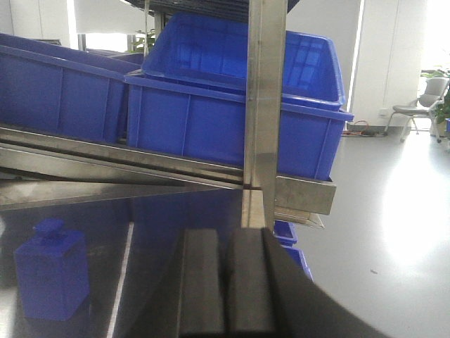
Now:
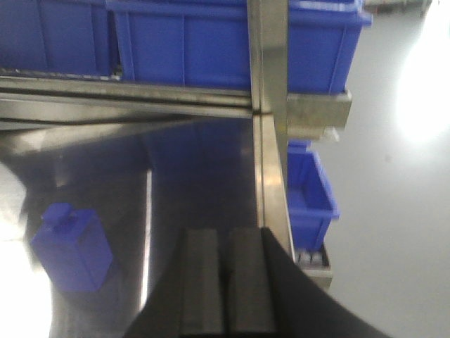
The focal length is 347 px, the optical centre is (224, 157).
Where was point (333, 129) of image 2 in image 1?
[318, 215]
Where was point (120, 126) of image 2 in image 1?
[115, 185]
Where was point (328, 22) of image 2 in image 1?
[315, 115]
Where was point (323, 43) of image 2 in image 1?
[311, 132]
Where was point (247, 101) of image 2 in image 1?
[239, 176]
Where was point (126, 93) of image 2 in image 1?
[127, 157]
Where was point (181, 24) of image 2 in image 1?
[187, 102]
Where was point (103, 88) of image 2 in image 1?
[106, 150]
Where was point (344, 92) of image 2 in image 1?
[329, 180]
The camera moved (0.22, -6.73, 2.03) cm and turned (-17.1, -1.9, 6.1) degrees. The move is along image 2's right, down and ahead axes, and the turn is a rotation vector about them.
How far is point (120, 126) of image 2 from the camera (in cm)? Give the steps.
Same point in image 1: (115, 185)
Lens distortion: small
Corrected for the turn = (115, 185) rotated by (17.1, 1.9, -6.1) degrees = (124, 92)
Parallax in y = 92 − 126 = -34 px
Pixels from centre = 92 − 157 = -65 px
Depth = (focal length × move down − pixels from centre × move ahead) / parallax = (347 × (-6.73) − (-65) × 2.03) / (-34) = (-2335.31 − (-131.95)) / (-34) = -2203.36 / (-34) = 64.8 cm
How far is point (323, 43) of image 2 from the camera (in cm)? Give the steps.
Same point in image 1: (311, 132)
Lens distortion: small
Corrected for the turn = (311, 132) rotated by (17.1, 1.9, -6.1) degrees = (321, 11)
Parallax in y = 11 − 43 = -32 px
Pixels from centre = 11 − 157 = -146 px
Depth = (focal length × move down − pixels from centre × move ahead) / parallax = (347 × (-6.73) − (-146) × 2.03) / (-32) = (-2335.31 − (-296.38)) / (-32) = -2038.93 / (-32) = 63.7 cm
